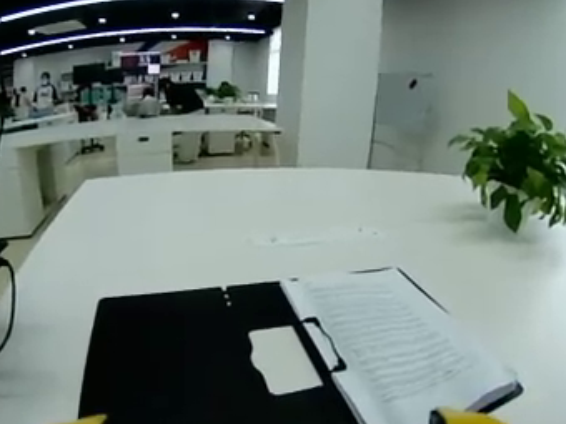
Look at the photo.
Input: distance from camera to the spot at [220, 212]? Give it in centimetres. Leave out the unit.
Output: 80
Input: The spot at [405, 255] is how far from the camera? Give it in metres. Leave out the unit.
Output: 0.65
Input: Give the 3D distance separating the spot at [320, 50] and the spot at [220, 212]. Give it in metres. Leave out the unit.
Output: 2.40
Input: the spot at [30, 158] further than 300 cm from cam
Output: no
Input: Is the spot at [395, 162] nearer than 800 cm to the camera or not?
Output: yes
